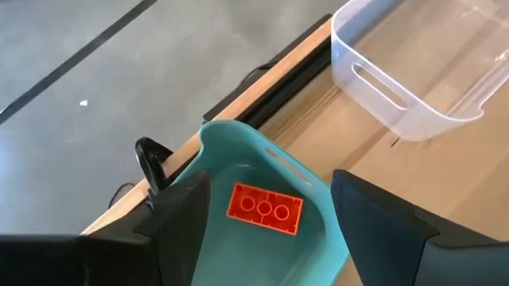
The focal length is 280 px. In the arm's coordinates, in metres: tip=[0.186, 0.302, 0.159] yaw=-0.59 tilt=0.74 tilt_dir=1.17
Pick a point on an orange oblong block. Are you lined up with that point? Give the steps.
Orange oblong block: at (267, 208)
Spot straight below the gripper: (292, 216)
Error right in the picture ≈ -0.023 m
Error up in the picture ≈ 0.007 m
Picture right, in the arm's axes = (cos(yaw), sin(yaw)) = (cos(-0.59), sin(-0.59)) = (0.831, -0.556)
Picture up, in the arm's axes = (-sin(yaw), cos(yaw)) = (0.556, 0.831)
Move = error right × picture right + error up × picture up = -0.023 × (0.831, -0.556) + 0.007 × (0.556, 0.831) = (-0.015, 0.019) m
Target = tip + move = (0.186, 0.302) + (-0.015, 0.019) = (0.171, 0.321) m
Length of the move = √((-0.015)² + 0.019²) = 0.024 m
Lined up (within 0.02 m)? 0.024 ≥ 0.02, so no
